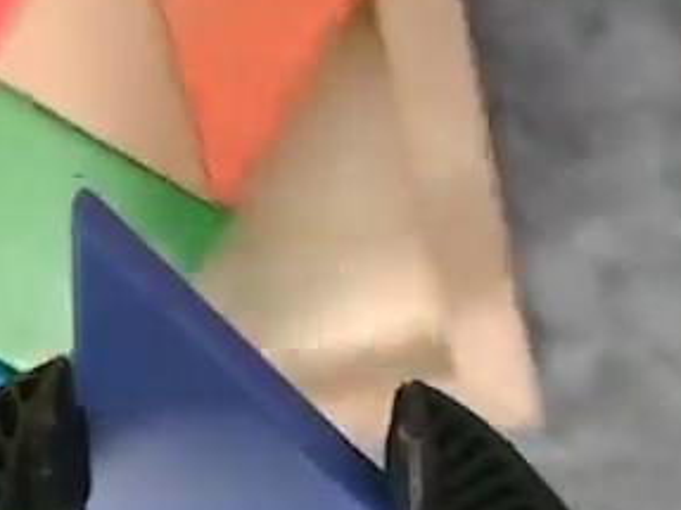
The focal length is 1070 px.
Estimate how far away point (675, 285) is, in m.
0.144
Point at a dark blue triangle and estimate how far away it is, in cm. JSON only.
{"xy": [198, 496], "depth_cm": 12.2}
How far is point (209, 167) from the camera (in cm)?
13.9
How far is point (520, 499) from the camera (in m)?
0.103
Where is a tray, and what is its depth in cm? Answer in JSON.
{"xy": [442, 117], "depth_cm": 13.3}
